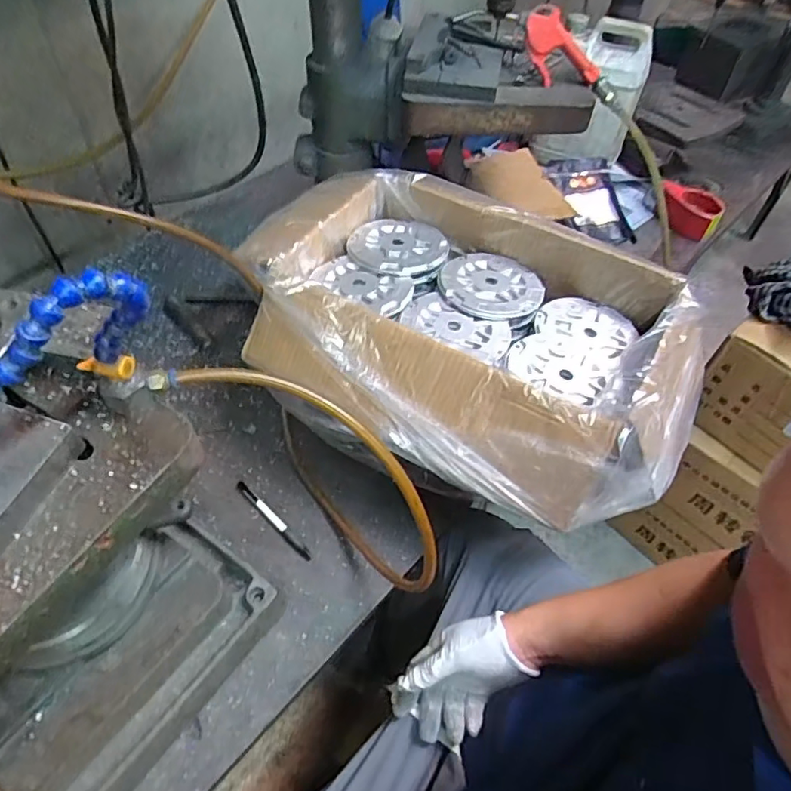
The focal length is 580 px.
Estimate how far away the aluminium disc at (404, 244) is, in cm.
80.4
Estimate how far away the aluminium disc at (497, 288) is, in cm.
76.3
